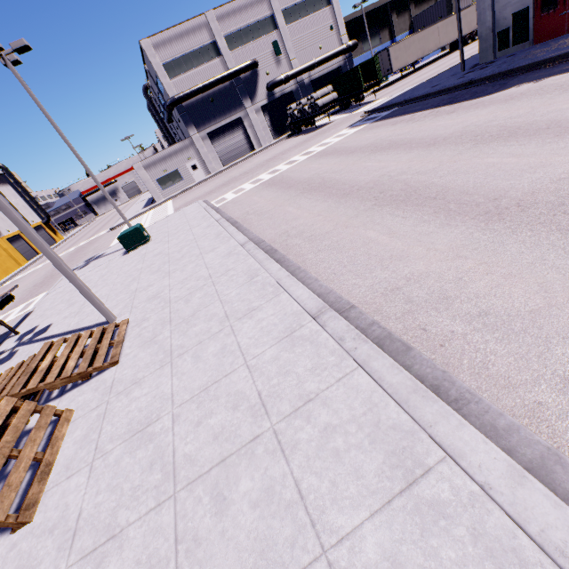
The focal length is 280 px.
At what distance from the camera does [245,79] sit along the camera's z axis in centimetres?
3581

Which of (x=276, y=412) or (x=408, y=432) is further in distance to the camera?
(x=276, y=412)

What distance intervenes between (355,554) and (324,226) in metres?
7.07

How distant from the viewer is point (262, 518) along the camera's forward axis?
2557 millimetres

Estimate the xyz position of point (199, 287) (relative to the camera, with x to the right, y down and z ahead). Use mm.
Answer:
(-2260, 83, 7574)

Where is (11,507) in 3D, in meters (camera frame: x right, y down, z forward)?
(-3.80, 3.09, 3.95)

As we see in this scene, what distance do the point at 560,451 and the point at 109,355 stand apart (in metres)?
7.54

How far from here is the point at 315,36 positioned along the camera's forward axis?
3691 centimetres

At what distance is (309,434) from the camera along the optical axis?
3014 millimetres

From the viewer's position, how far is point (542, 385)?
2732 millimetres

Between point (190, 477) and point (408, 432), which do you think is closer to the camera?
point (408, 432)

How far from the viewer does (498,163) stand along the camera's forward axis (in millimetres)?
6848

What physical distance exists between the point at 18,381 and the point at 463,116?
53.5ft

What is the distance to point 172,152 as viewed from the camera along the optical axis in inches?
1406

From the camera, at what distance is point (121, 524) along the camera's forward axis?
3.07 m

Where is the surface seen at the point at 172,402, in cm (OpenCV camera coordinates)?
(-171, 179, 433)

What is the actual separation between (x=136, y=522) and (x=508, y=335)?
4587 mm

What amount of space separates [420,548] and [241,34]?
4571cm

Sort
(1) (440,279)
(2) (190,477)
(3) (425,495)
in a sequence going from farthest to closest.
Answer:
(1) (440,279) > (2) (190,477) > (3) (425,495)

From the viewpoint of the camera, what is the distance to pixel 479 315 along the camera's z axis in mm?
3650

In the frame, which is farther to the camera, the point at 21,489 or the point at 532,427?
the point at 21,489

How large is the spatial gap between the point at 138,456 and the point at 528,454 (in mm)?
4254

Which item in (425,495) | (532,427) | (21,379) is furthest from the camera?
(21,379)
